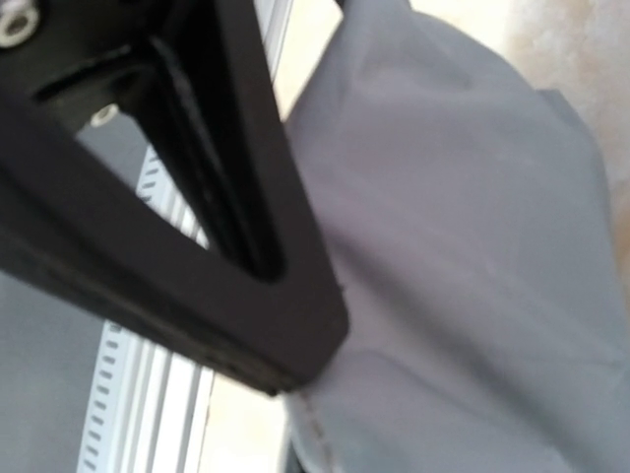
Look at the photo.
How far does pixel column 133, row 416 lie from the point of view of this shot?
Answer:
11.8 inches.
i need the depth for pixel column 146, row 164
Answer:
14.8 inches.
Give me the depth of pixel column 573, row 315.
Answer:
5.8 inches.
